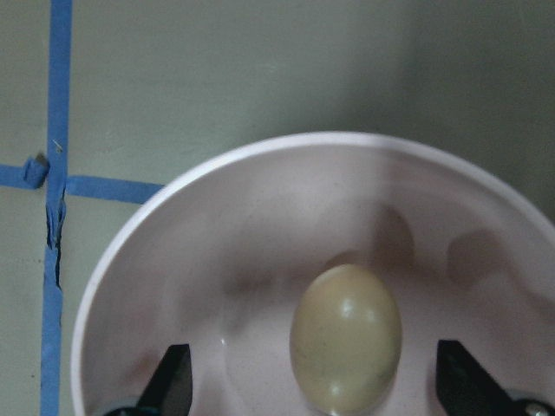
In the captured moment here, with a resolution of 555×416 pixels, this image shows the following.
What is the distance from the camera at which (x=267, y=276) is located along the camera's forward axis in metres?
0.173

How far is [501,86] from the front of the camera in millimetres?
162

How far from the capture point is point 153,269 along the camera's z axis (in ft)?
0.450

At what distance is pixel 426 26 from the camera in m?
0.162

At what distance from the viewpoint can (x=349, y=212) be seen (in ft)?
0.526

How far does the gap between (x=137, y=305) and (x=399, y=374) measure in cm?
11.1

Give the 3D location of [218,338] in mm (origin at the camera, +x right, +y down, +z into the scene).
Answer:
(-27, 55, 173)

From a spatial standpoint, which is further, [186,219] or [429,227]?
[429,227]

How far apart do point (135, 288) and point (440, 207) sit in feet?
0.366

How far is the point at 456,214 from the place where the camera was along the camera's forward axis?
147 mm

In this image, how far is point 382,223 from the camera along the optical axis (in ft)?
0.526

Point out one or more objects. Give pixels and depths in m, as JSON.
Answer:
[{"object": "brown egg", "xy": [348, 337], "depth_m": 0.144}, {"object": "pink bowl", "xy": [130, 251], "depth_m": 0.120}]

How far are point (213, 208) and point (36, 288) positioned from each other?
11.4 centimetres

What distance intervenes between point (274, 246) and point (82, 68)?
0.114 meters

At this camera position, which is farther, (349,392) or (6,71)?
(6,71)

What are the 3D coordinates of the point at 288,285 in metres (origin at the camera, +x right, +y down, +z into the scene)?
(0.004, 0.033, 0.174)

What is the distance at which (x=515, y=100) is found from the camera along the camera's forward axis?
16.3 centimetres
